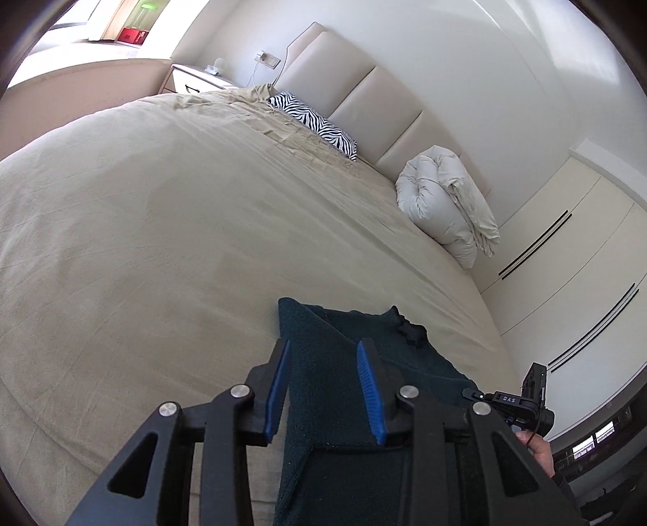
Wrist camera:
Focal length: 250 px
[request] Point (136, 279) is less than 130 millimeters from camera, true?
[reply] no
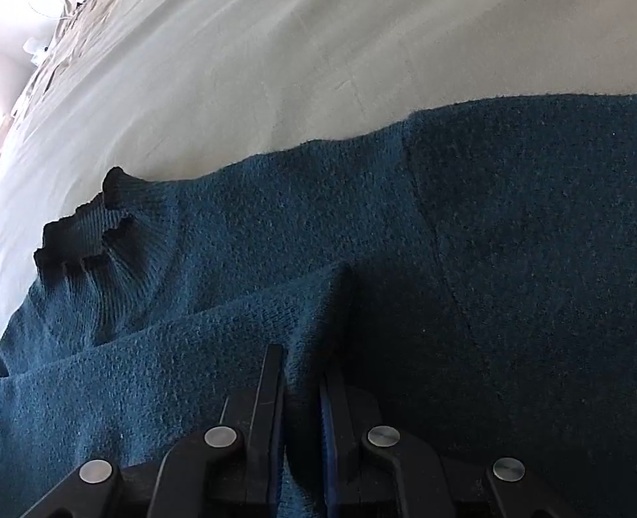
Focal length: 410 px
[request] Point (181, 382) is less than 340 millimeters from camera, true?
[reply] yes
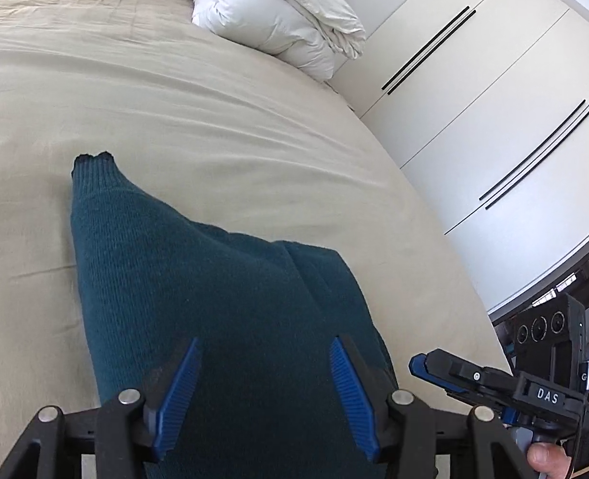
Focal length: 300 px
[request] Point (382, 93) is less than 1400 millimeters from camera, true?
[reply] no
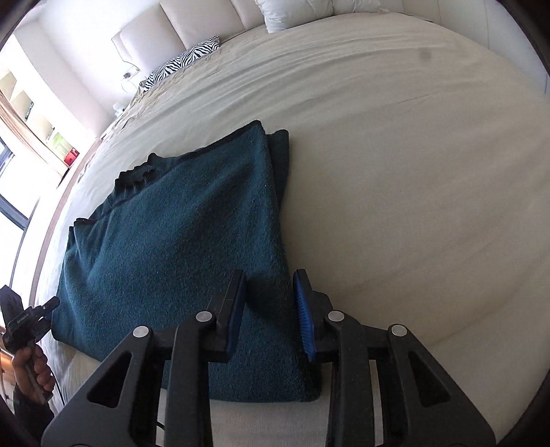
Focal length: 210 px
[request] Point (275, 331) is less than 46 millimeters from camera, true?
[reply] no
